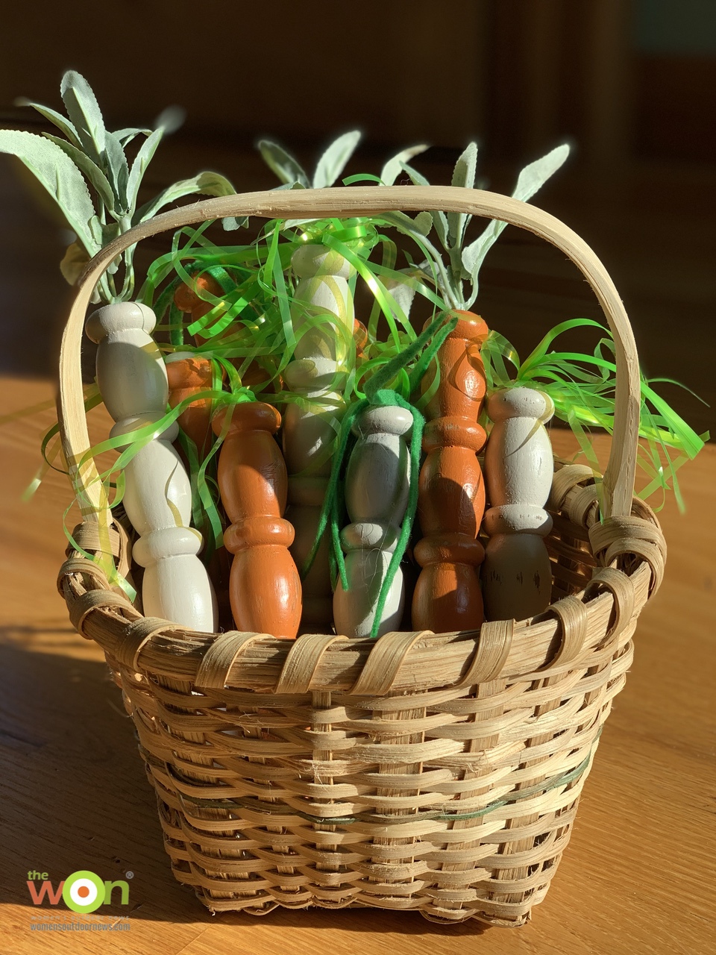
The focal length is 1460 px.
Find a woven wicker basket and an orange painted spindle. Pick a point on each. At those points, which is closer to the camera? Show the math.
Woven wicker basket: pixel (391, 708), depth ≈ 56.2 cm
Orange painted spindle: pixel (453, 486), depth ≈ 64.6 cm
Depths: 56.2 < 64.6
Closer: woven wicker basket
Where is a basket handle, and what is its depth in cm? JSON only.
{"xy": [341, 209], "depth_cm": 58.4}
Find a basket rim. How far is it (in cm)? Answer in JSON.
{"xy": [397, 647], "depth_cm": 54.8}
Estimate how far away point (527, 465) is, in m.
0.654
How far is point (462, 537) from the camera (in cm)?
64.6
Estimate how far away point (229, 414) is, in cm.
66.4
